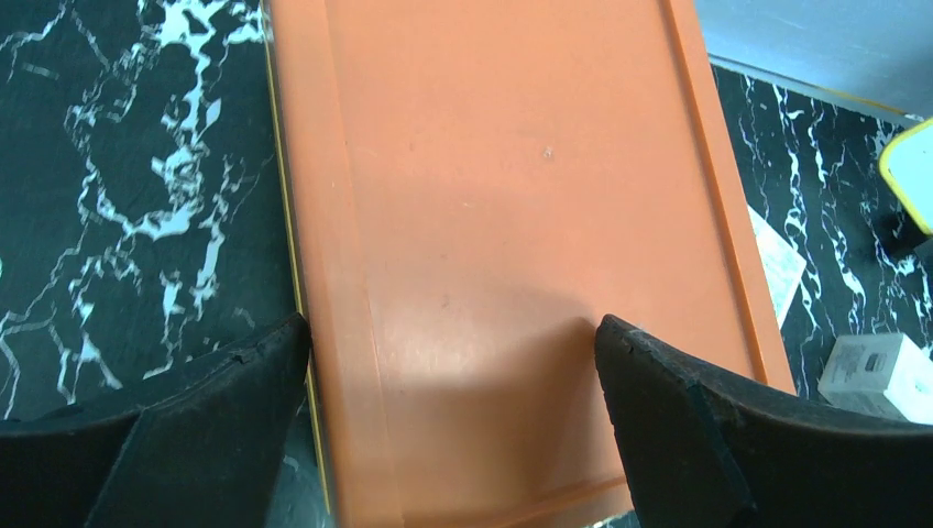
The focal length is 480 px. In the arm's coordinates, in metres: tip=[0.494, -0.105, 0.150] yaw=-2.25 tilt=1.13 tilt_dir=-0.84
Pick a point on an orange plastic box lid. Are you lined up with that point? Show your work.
Orange plastic box lid: pixel (516, 202)
Going straight down, the gripper lands at: (450, 325)
Gap right in the picture ≈ 0.015 m
Gap up in the picture ≈ 0.035 m
Picture right, in the arm's axes = (cos(yaw), sin(yaw)) = (cos(-2.25), sin(-2.25)) = (-0.628, -0.778)
Picture up, in the arm's axes = (-sin(yaw), cos(yaw)) = (0.778, -0.628)
Move = gap right · picture right + gap up · picture up = 0.015 · (-0.628, -0.778) + 0.035 · (0.778, -0.628) = (0.018, -0.034) m
Goal = tip + move = (0.494, -0.105) + (0.018, -0.034) = (0.512, -0.139) m
Distance to move = √(0.018² + (-0.034)²) = 0.038 m
Lined up (within 0.02 m)? 0.038 ≥ 0.02, so no
